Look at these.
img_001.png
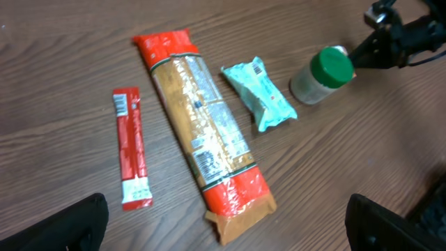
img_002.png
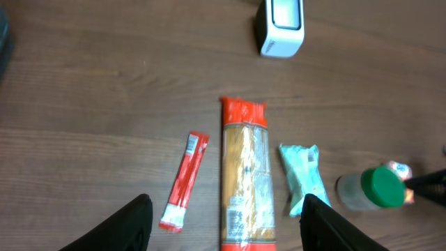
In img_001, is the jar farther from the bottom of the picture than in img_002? yes
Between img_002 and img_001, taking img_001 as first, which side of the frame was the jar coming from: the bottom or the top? the top
